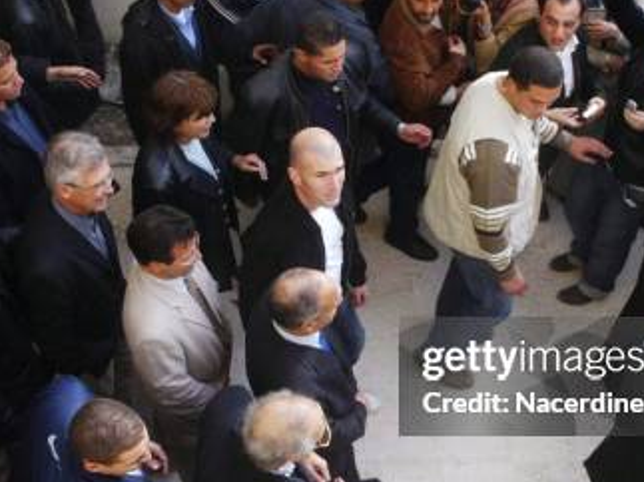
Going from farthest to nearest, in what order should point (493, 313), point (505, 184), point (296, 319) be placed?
point (493, 313) → point (505, 184) → point (296, 319)

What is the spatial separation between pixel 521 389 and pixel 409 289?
2.52 ft

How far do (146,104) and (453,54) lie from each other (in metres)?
1.46

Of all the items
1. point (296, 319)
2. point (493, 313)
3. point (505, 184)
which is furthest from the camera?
point (493, 313)

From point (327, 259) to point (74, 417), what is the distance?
1.17m

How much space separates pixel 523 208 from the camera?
371 centimetres

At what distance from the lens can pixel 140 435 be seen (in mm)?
2746

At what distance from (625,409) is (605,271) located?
164 centimetres

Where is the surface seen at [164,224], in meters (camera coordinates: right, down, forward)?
(-0.51, -0.05, 3.07)

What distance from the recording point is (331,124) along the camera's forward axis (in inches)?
159

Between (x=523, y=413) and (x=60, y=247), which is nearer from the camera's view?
(x=60, y=247)

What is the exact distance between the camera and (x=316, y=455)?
3058 mm

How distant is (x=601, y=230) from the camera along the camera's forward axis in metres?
4.58

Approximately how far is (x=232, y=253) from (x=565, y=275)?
5.75 ft

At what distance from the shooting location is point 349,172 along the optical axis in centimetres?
431

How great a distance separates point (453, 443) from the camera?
417cm

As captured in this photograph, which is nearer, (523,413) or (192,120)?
(192,120)

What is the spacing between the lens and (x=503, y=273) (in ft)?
12.4

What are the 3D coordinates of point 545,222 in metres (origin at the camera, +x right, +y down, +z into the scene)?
(1.19, -0.10, 5.16)

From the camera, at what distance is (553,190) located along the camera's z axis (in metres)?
5.22

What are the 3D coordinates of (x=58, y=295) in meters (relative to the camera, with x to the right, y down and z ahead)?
(-0.96, 0.20, 3.44)

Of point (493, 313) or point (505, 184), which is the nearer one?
point (505, 184)

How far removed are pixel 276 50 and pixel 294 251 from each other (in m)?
1.37
